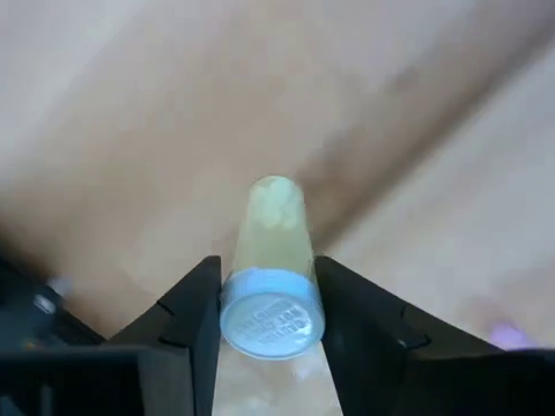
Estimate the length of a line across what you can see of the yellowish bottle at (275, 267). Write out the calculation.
Real size ≈ 2.3 cm
Edge pixels: (231, 275), (312, 262)
Apparent size = √((312 - 231)² + (275 - 262)²) = 82 px
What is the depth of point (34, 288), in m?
0.26
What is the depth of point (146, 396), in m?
0.04
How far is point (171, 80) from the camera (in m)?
0.23
